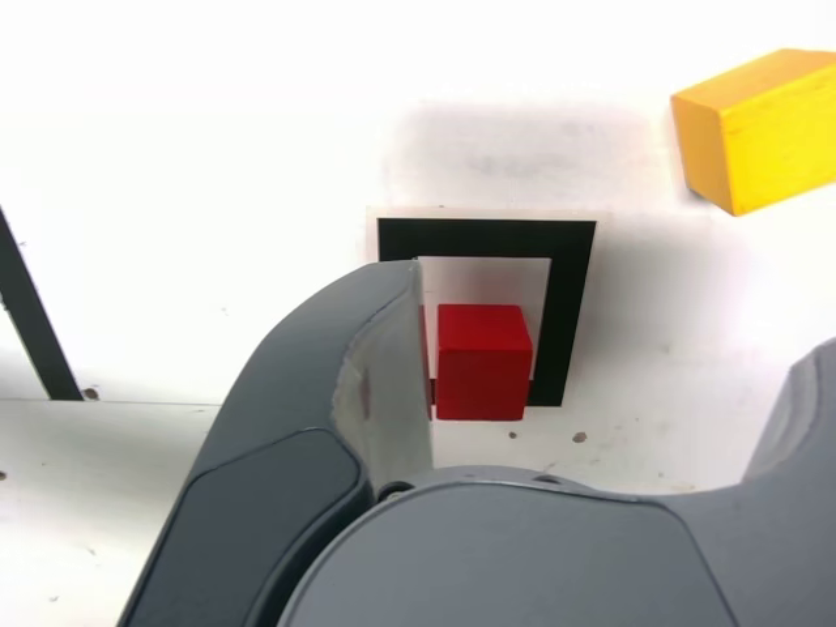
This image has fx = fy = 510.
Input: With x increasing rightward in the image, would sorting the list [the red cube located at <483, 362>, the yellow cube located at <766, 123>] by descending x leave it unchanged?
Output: no
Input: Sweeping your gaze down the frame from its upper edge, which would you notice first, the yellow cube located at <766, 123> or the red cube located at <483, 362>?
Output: the yellow cube
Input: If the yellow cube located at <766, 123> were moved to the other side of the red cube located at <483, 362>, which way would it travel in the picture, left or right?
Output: left
